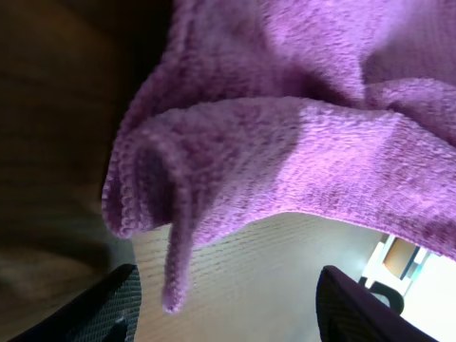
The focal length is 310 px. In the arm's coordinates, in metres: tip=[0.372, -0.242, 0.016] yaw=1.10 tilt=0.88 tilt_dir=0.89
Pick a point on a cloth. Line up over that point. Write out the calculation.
Cloth: pixel (333, 109)
Going straight down, the gripper lands at: (165, 238)
Gap right in the picture ≈ 0.054 m
Gap up in the picture ≈ 0.040 m
Picture right, in the arm's axes = (cos(yaw), sin(yaw)) = (cos(1.10), sin(1.10)) = (0.454, 0.891)
Picture up, in the arm's axes = (-sin(yaw), cos(yaw)) = (-0.891, 0.454)
Move = gap right * picture right + gap up * picture up = 0.054 * (0.454, 0.891) + 0.040 * (-0.891, 0.454) = (-0.011, 0.066) m
New position = tip + move = (0.372, -0.242) + (-0.011, 0.066) = (0.361, -0.176) m
Length of the move = sqrt((-0.011)^2 + 0.066^2) = 0.067 m
Lined up already (within 0.02 m)? 0.067 >= 0.02, so no
